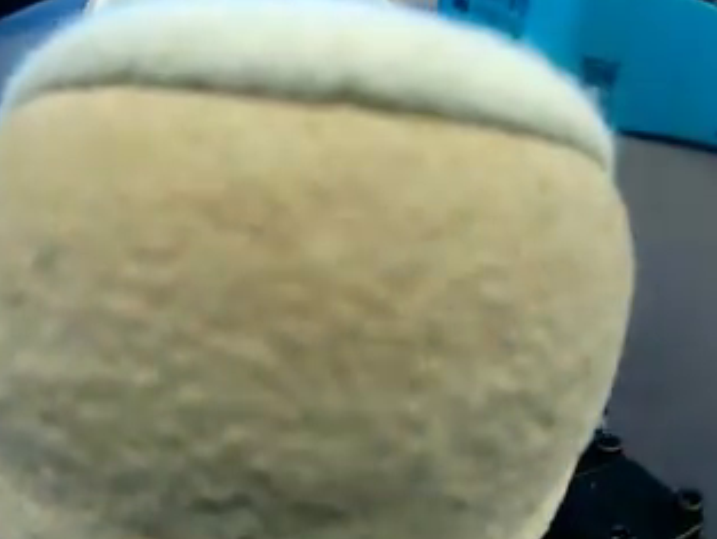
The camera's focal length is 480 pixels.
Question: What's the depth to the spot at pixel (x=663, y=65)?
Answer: It's roughly 0.349 metres from the lens.

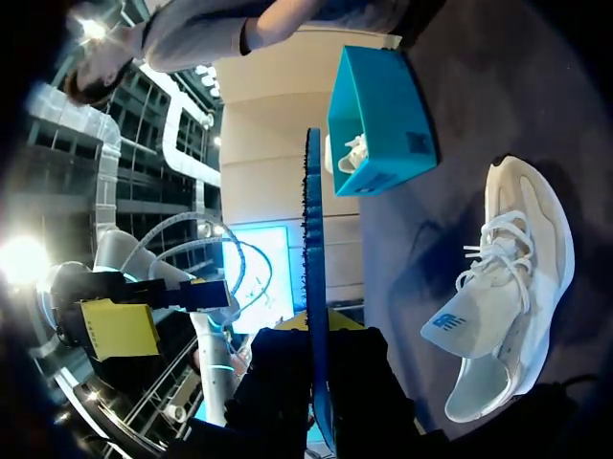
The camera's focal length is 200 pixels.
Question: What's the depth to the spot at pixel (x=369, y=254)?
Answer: It's roughly 0.811 metres from the lens.

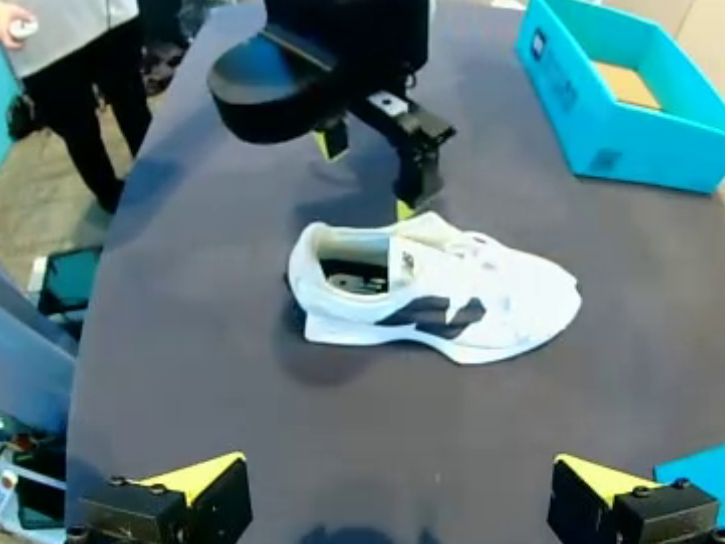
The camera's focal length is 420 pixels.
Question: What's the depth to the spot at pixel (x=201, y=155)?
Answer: It's roughly 0.562 metres from the lens.

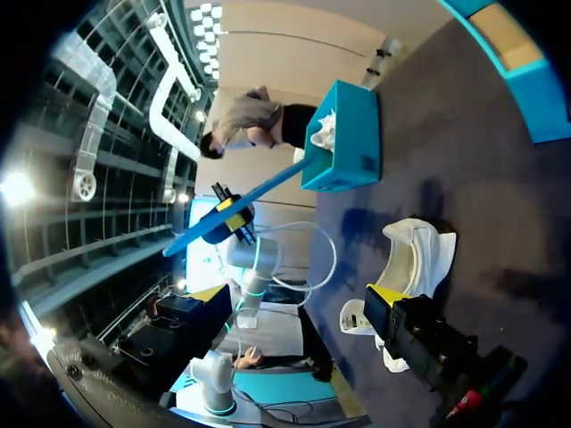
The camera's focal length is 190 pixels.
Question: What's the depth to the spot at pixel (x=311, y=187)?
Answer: It's roughly 0.731 metres from the lens.

